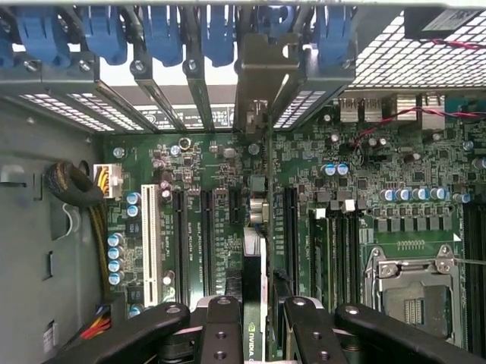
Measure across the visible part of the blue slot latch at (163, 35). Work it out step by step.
Real span ≈ 1.2 cm
Edges: (145, 38), (179, 33)
Apparent span = √((179 − 145)² + (38 − 33)²) = 34 px
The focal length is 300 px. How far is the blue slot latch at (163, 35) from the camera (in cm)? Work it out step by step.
Distance from the camera = focal length × real span ÷ apparent span = 300 × 1.2 ÷ 34 = 10.6 cm
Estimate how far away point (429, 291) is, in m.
0.232
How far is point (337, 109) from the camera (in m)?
0.221
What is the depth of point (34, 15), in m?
0.098
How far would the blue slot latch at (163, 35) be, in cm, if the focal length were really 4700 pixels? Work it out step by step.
Distance from the camera = focal length × real span ÷ apparent span = 4700 × 1.2 ÷ 34 = 165.9 cm
